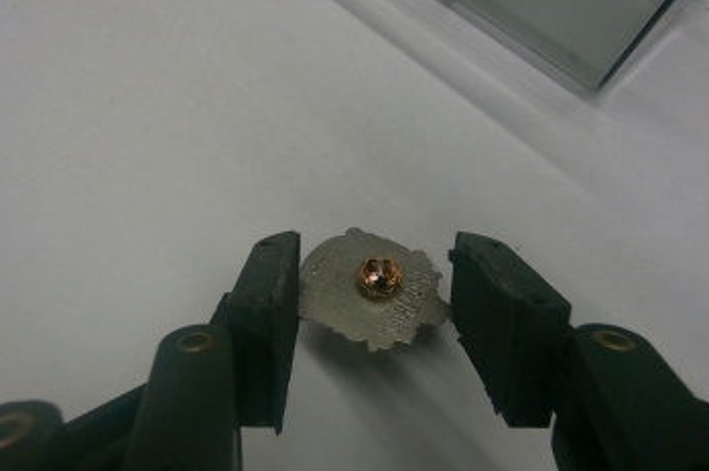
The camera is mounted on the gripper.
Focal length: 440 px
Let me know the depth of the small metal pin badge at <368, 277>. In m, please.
0.093 m
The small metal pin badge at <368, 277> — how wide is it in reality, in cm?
2.2 cm
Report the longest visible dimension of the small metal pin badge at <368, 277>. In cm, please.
3.2 cm
